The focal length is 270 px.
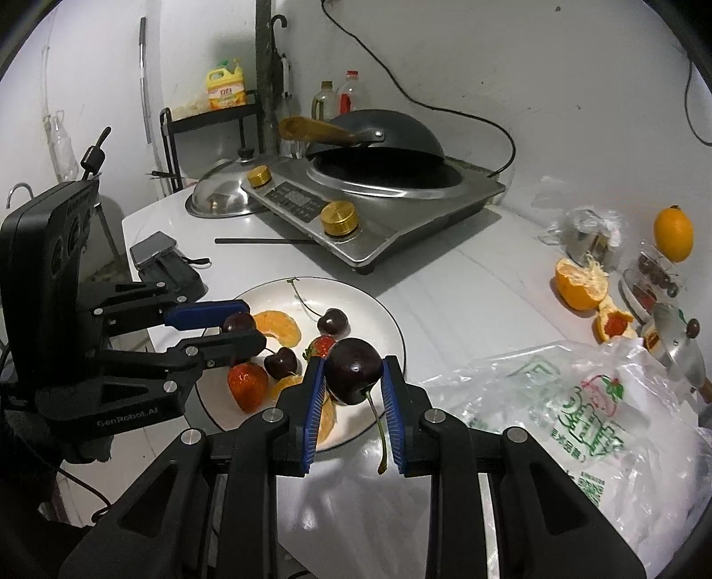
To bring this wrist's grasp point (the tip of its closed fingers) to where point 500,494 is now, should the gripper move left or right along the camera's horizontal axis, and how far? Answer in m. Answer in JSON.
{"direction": "right", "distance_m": 0.039}

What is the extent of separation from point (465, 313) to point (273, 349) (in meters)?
0.217

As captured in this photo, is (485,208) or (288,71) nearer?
(485,208)

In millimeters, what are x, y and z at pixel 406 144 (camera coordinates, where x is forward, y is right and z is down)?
(427, 95, -258)

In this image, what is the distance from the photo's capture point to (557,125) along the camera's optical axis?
367 mm

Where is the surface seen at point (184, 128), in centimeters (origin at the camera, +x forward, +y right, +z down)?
(65.5, -55.0, -53.4)

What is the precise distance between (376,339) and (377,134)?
13.75 inches

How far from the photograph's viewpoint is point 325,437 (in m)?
0.177

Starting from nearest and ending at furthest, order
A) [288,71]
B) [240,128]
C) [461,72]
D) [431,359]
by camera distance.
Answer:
[431,359]
[461,72]
[288,71]
[240,128]

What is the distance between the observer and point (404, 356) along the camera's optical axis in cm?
21.6

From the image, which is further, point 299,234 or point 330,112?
point 330,112

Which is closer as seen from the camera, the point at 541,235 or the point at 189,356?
the point at 189,356

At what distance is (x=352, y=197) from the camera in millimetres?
344

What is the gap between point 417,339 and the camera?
0.274 meters

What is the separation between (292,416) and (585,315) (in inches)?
16.76

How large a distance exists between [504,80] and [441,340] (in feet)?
1.880

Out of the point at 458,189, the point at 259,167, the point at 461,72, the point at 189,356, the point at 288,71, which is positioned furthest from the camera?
the point at 288,71

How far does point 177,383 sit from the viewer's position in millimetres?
103

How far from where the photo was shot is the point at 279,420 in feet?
0.247

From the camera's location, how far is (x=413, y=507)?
14.9 cm

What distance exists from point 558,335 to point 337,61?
2.974ft

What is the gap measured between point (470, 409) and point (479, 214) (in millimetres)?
436

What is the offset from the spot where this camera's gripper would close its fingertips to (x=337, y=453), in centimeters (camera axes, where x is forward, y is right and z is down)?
(5.5, -1.2, 8.8)

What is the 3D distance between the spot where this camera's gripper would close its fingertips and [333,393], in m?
0.018

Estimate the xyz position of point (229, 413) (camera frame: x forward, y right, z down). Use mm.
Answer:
(191, -99, 98)

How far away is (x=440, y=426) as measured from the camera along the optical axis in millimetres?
73

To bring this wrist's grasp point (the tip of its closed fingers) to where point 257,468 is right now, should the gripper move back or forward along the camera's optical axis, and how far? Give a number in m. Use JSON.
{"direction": "back", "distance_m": 0.073}
